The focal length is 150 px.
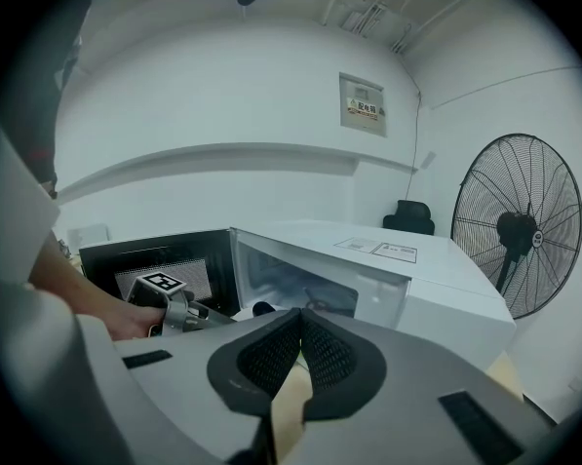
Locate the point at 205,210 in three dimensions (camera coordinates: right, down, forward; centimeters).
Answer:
(-66.9, -17.6, 106.7)

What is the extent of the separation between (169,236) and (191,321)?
0.570ft

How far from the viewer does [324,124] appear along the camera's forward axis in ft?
2.998

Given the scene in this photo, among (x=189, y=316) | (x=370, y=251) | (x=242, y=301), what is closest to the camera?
(x=370, y=251)

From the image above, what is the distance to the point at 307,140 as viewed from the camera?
92.7 centimetres

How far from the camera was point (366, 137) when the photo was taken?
964 millimetres

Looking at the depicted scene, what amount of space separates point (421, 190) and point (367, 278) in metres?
1.532

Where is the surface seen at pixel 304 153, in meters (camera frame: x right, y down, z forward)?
(0.100, -0.618, 1.072)

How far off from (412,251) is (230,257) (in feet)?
1.160

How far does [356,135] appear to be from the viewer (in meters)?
0.952

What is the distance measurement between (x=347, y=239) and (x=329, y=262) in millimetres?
76

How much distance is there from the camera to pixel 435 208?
38.41 inches

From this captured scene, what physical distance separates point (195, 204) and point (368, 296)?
4.169 ft

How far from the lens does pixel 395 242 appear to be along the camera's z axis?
19.2 cm

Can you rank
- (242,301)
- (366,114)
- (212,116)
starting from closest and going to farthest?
(242,301), (212,116), (366,114)

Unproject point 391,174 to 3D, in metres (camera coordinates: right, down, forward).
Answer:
(0.872, -0.514, 1.085)

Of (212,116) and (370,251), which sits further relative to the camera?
(212,116)

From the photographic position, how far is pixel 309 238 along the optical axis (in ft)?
0.721

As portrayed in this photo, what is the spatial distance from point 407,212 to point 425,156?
0.597 m

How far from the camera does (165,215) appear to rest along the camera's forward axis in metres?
1.025

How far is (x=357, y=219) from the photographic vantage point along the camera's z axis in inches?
45.87

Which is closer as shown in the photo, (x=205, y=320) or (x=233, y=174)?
(x=205, y=320)

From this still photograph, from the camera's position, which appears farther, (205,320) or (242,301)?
(242,301)
